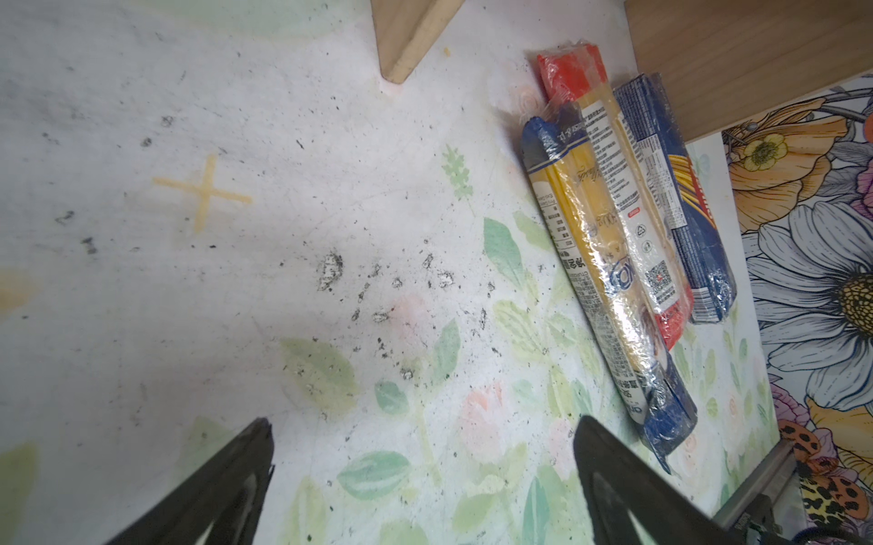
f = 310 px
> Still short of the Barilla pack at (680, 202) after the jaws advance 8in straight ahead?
Yes
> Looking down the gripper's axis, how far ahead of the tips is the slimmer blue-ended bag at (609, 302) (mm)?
134mm
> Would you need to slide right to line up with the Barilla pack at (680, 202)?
Yes
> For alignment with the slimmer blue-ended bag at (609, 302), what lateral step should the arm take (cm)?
14.4cm to the right
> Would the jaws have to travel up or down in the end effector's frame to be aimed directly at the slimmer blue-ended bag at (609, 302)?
Down
